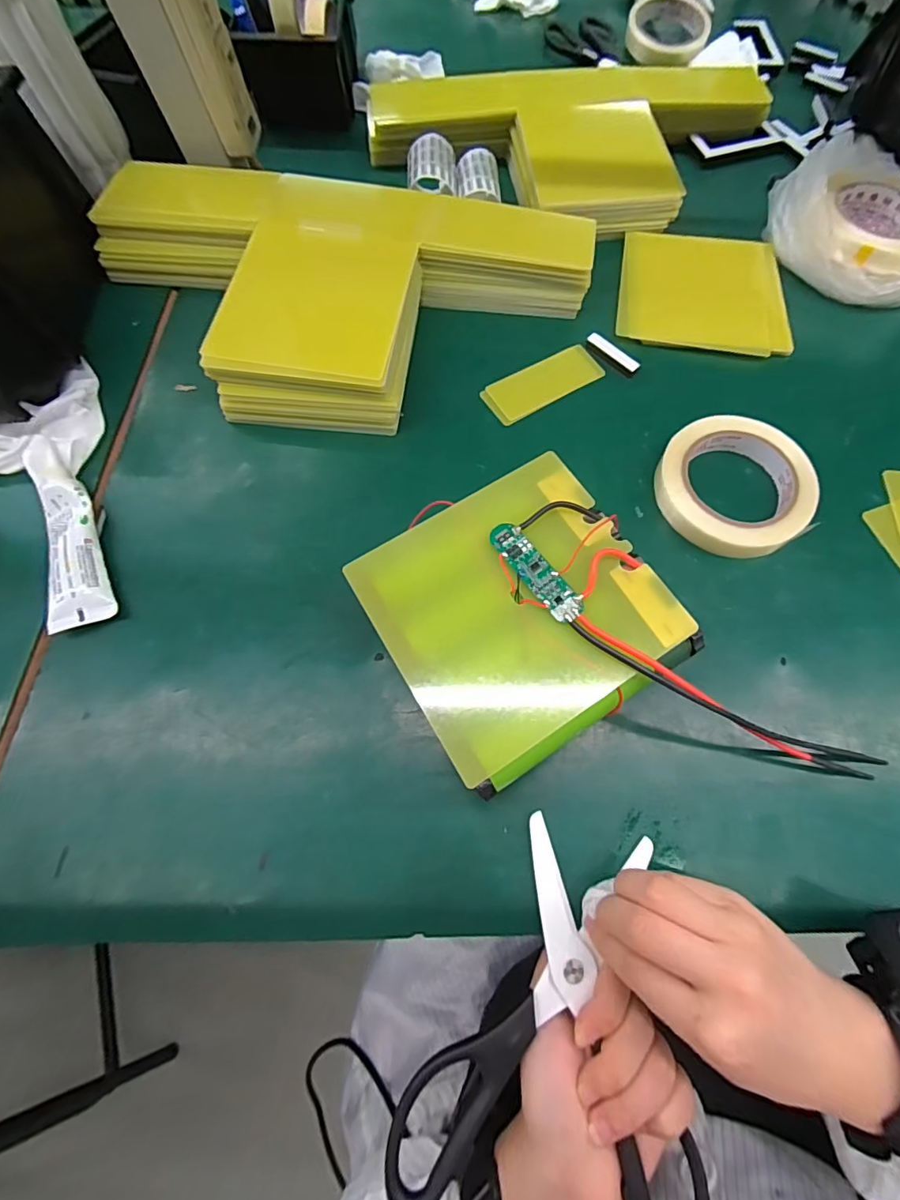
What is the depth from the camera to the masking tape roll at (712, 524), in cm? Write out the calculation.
Opposite edges: (653, 487), (819, 487)
True span across the view ≈ 12.5 cm
Apparent span = 819 - 653 = 166 px
Focal length ≈ 500 px
Depth = focal length * true span / apparent span = 500 * 12.5 / 166 = 37.7 cm
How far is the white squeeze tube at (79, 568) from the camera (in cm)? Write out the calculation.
Opposite edges: (75, 480), (83, 629)
True span across the view ≈ 10.3 cm
Apparent span = sqrt((83 - 75)^2 + (629 - 480)^2) = 149 px
Depth = focal length * true span / apparent span = 500 * 10.3 / 149 = 34.6 cm
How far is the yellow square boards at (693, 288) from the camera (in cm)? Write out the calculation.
Opposite edges: (619, 288), (786, 305)
True span across the view ≈ 15.8 cm
Apparent span = sqrt((786 - 619)^2 + (305 - 288)^2) = 168 px
Depth = focal length * true span / apparent span = 500 * 15.8 / 168 = 47.0 cm
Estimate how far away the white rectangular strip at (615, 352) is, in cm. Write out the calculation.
Opposite edges: (587, 335), (637, 371)
True span across the view ≈ 5.4 cm
Apparent span = sqrt((637 - 587)^2 + (371 - 335)^2) = 62 px
Depth = focal length * true span / apparent span = 500 * 5.4 / 62 = 43.5 cm
